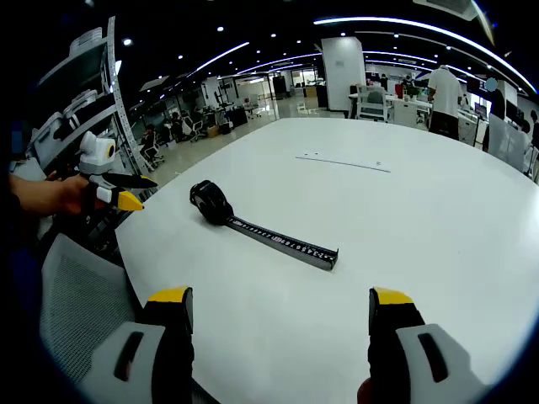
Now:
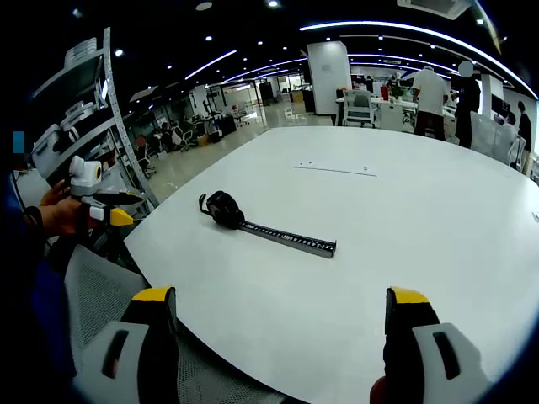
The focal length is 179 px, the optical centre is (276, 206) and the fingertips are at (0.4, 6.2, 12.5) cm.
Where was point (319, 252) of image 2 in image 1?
[317, 263]
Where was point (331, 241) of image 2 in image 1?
[331, 250]
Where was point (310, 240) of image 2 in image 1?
[305, 245]
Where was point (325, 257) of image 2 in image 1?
[323, 268]
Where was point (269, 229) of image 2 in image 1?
[259, 228]
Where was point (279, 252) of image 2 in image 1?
[268, 258]
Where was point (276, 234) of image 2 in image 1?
[266, 234]
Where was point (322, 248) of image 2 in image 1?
[320, 257]
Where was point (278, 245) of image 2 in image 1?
[268, 248]
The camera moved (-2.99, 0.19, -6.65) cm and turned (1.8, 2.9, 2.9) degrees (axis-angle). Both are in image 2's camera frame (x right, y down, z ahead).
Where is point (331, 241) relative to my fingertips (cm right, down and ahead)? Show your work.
Match in image 1: (331, 250)
Lens distortion: too large to triangulate
Depth ≈ 31.8 cm
Right of the camera ≈ 10.1 cm
Down from the camera ≈ 6.6 cm
From the fingertips = (right, down, depth) − fingertips = (10.1, 6.6, 31.8) − (0.4, 6.2, 12.5) = (9.7, 0.4, 19.3) cm
Between the fingers? no
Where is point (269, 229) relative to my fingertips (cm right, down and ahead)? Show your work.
Match in image 1: (259, 228)
Lens distortion: small
With the camera's turn undone = (259, 228) rotated by (-1.8, -2.9, -2.9) degrees = (251, 235)
Disparity in x = 251 − 269 = -18 px
Pixels from centre = 251 − 276 = -25 px
Depth = (focal length × move right − pixels from centre × move ahead) / disparity = (179 × (-2.99) − (-25) × (-6.65)) / (-18) = (-535.21 − 166.25) / (-18) = -701.46 / (-18) = 39.0 cm
Right of the camera = (x − centre x) × depth / focal length = (269 − 276) × 39.0 / 179 = -1.5 cm
Down from the camera = (y − centre y) × depth / focal length = (229 − 206) × 39.0 / 179 = 5.0 cm
From the fingertips = (right, down, depth) − fingertips = (-1.5, 5.0, 39.0) − (0.4, 6.2, 12.5) = (-1.9, -1.2, 26.5) cm
Between the fingers? no
